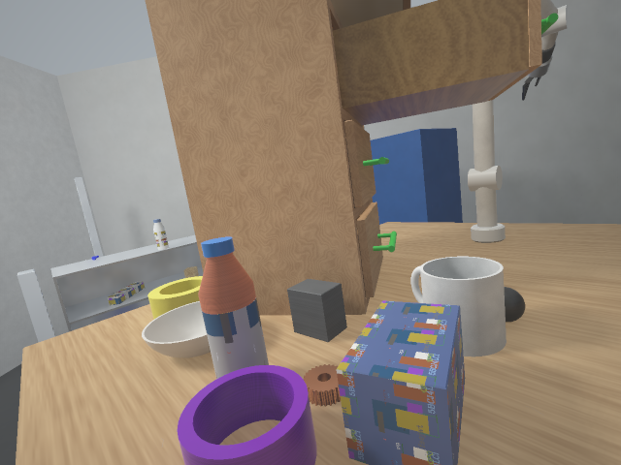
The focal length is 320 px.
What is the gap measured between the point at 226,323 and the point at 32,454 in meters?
0.21

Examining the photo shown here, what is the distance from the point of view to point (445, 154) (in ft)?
5.98

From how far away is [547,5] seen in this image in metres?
0.78

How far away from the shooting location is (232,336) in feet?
0.99

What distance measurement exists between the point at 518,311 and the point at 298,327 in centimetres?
27.0

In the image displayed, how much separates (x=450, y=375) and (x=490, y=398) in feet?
0.34

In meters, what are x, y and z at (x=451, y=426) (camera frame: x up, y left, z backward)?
(-0.122, -0.089, -0.199)

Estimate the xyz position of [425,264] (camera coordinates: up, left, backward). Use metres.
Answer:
(-0.039, -0.139, -0.384)

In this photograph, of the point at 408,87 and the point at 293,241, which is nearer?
the point at 408,87

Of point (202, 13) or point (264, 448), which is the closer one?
point (264, 448)

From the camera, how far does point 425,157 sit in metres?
1.67

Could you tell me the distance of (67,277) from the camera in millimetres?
1366

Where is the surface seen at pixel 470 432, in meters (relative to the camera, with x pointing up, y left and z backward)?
(-0.153, -0.122, -0.242)

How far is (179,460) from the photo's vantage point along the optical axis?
0.26 meters

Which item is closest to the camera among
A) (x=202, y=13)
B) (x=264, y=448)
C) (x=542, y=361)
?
(x=264, y=448)

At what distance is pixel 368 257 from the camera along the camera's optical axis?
469 millimetres

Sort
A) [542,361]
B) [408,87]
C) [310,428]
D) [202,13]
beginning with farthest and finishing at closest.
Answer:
[202,13] → [408,87] → [542,361] → [310,428]

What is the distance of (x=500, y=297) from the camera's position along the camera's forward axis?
0.33 m

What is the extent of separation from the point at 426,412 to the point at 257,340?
173mm

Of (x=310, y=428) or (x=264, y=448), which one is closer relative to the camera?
(x=264, y=448)

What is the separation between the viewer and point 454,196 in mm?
1913

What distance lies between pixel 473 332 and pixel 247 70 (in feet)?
1.42

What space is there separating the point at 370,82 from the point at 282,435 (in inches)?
16.04
